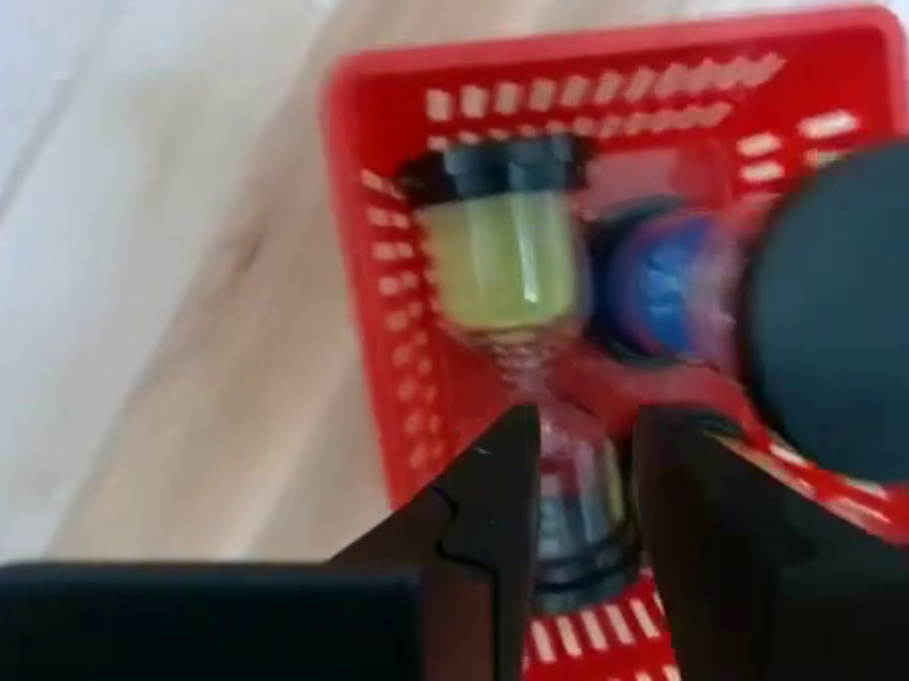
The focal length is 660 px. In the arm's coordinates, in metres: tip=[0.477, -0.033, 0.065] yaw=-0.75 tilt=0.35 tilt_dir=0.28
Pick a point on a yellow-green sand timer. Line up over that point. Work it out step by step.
Yellow-green sand timer: pixel (505, 265)
Spot straight below the gripper: (514, 367)
Gap right in the image ≈ -0.010 m
Gap up in the image ≈ 0.027 m
Image right, in the arm's axes = (cos(yaw), sin(yaw)) = (cos(-0.75), sin(-0.75)) = (0.732, -0.682)
Image up, in the arm's axes = (-sin(yaw), cos(yaw)) = (0.682, 0.732)
Move = gap right · image right + gap up · image up = -0.010 · (0.732, -0.682) + 0.027 · (0.682, 0.732) = (0.011, 0.027) m
Goal = tip + move = (0.477, -0.033) + (0.011, 0.027) = (0.488, -0.006) m
Length of the move = √(0.011² + 0.027²) = 0.029 m
Lined up before the move (within 0.02 m)? 0.029 ≥ 0.02, so no
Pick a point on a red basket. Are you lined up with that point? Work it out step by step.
Red basket: pixel (383, 194)
Spot straight below the gripper: (514, 367)
Gap right in the image ≈ -0.033 m
Gap up in the image ≈ 0.042 m
Image right, in the arm's axes = (cos(yaw), sin(yaw)) = (cos(-0.75), sin(-0.75)) = (0.732, -0.682)
Image up, in the arm's axes = (-sin(yaw), cos(yaw)) = (0.682, 0.732)
Move = gap right · image right + gap up · image up = -0.033 · (0.732, -0.682) + 0.042 · (0.682, 0.732) = (0.004, 0.053) m
Goal = tip + move = (0.477, -0.033) + (0.004, 0.053) = (0.481, 0.020) m
Length of the move = √(0.004² + 0.053²) = 0.053 m
Lined up (within 0.02 m)? 0.053 ≥ 0.02, so no
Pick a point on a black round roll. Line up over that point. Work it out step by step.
Black round roll: pixel (901, 305)
Spot straight below the gripper: (514, 367)
Gap right in the image ≈ 0.027 m
Gap up in the image ≈ 0.022 m
Image right, in the arm's axes = (cos(yaw), sin(yaw)) = (cos(-0.75), sin(-0.75)) = (0.732, -0.682)
Image up, in the arm's axes = (-sin(yaw), cos(yaw)) = (0.682, 0.732)
Move = gap right · image right + gap up · image up = 0.027 · (0.732, -0.682) + 0.022 · (0.682, 0.732) = (0.035, -0.002) m
Goal = tip + move = (0.477, -0.033) + (0.035, -0.002) = (0.512, -0.035) m
Length of the move = √(0.035² + (-0.002)²) = 0.035 m
Lined up before the move (within 0.02 m)? 0.035 ≥ 0.02, so no
